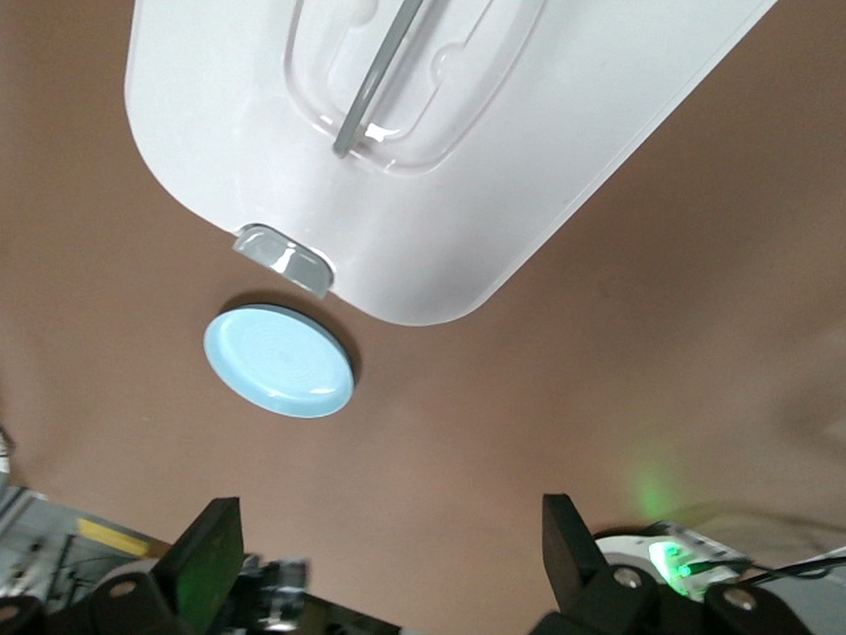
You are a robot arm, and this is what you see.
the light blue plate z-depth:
24.8in
